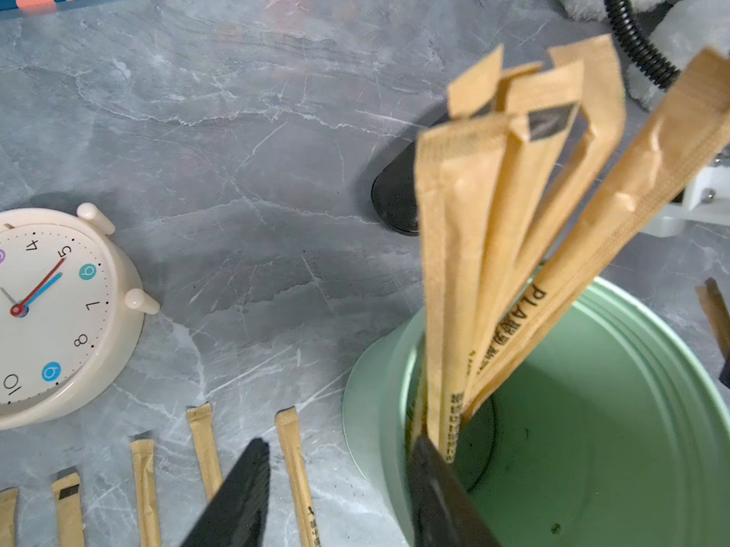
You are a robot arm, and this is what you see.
[request] Along the line the hand is pointing, how far ahead of the fingertips does the container at (642, 439) lie?
[reply] ~1.8 centimetres
[request] What's the approach-axis offset to the clock at (25, 302) from the fingertips?
[reply] ~12.0 centimetres
[request] Determine the left-right offset of the container at (642, 439) from the fingertips.
[reply] 10.1 centimetres to the right
[request] Is the clock at (25, 302) on the gripper's right or left side?
[reply] Left
